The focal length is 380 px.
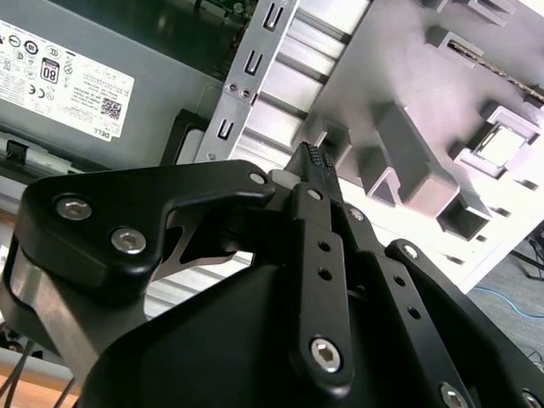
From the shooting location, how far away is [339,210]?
0.13 m

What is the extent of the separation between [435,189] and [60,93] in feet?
0.74

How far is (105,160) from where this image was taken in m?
0.23

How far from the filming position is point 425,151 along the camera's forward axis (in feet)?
0.87

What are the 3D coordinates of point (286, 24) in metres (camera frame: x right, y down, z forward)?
(0.007, -0.080, 0.166)

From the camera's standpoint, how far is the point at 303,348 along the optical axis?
0.06 m

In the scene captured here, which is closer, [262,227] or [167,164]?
[262,227]

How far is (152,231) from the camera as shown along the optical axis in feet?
0.26

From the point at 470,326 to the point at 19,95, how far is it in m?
0.24

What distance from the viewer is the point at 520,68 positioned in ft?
1.07

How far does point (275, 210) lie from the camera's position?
11.4 cm

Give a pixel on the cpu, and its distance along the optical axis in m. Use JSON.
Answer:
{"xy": [503, 144], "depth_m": 0.351}

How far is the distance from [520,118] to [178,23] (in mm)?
305

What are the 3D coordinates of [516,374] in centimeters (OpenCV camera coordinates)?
(5.3, 3.7, 8.2)

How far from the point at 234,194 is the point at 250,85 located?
0.315ft

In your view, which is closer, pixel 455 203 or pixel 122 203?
pixel 122 203

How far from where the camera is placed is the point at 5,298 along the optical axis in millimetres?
86

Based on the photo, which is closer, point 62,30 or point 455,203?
point 62,30
